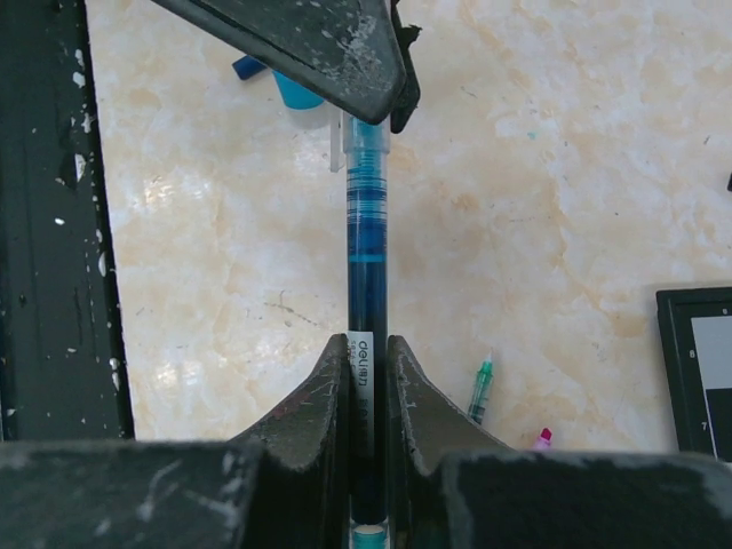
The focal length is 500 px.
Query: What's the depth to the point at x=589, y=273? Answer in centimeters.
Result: 27.4
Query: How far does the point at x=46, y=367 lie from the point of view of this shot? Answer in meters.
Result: 0.280
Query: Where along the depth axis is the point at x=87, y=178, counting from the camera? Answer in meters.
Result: 0.305
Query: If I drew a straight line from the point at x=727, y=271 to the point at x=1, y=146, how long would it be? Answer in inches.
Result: 17.3
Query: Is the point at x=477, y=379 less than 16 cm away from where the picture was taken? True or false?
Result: False.
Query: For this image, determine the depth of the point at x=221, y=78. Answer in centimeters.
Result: 31.7
